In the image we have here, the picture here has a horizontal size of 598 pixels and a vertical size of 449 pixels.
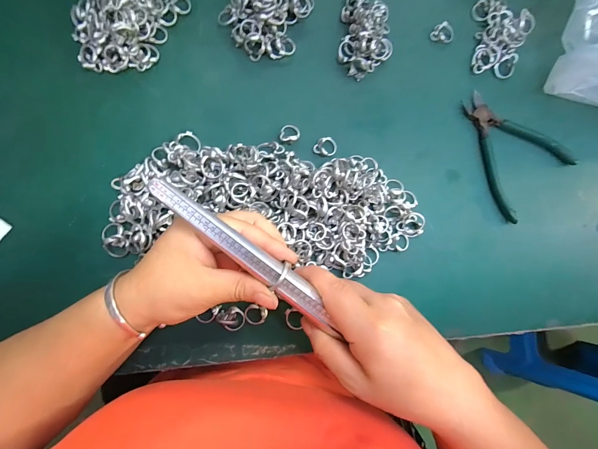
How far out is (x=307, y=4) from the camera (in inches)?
12.36

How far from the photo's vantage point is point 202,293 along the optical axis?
19.1 cm

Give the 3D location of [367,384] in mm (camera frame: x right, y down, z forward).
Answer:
(44, 102, 186)

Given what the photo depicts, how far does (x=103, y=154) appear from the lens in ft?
0.913

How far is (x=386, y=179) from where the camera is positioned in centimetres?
31.5

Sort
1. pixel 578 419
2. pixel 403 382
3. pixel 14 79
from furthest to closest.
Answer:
1. pixel 578 419
2. pixel 14 79
3. pixel 403 382

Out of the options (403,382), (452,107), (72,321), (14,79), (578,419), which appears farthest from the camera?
(578,419)

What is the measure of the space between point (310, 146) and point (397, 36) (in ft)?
0.573

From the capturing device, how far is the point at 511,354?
3.240 ft

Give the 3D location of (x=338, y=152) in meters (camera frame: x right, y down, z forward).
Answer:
(0.043, -0.079, 0.317)

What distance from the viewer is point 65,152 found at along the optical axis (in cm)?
27.3

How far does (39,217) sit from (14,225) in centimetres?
2.3

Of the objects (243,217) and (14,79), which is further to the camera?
(14,79)

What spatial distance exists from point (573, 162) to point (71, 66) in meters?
0.557

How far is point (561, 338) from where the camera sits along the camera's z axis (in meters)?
1.059

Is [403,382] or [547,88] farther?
[547,88]

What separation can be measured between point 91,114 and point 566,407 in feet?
5.868

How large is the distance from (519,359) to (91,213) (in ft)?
4.068

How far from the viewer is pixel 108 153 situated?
0.915 ft

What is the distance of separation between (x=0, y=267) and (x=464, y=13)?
1.865 ft

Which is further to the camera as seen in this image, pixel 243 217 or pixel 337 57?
pixel 337 57

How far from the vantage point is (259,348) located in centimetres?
28.3

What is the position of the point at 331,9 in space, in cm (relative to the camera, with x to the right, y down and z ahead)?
(3.7, -24.7, 33.5)
